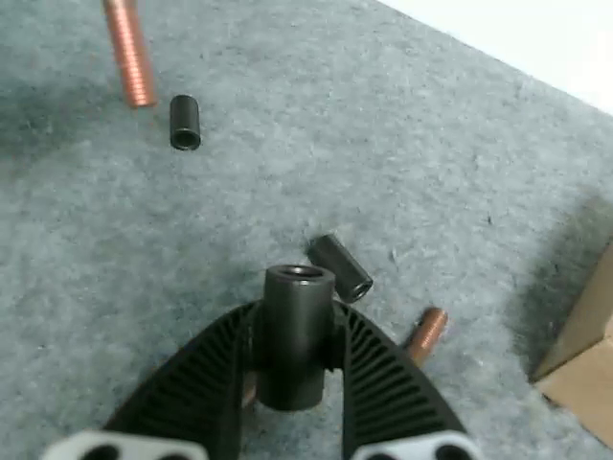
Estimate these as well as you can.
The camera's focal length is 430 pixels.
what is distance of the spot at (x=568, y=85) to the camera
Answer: 0.386 meters
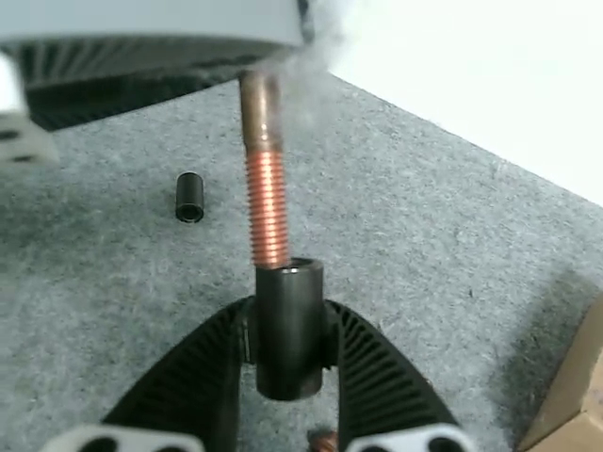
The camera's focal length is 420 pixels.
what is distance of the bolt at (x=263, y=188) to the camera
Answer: 0.109 meters
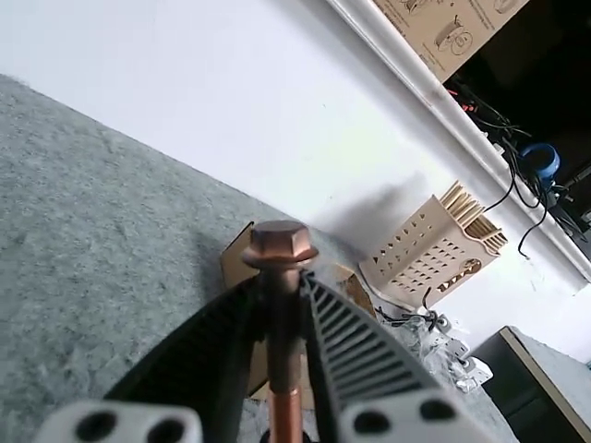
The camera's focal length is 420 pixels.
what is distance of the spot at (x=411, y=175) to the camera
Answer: 0.638 meters
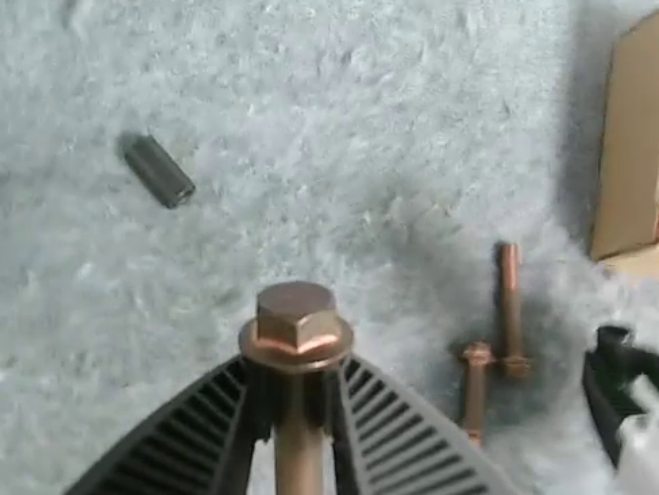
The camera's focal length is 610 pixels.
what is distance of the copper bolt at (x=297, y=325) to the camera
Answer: 0.102 meters
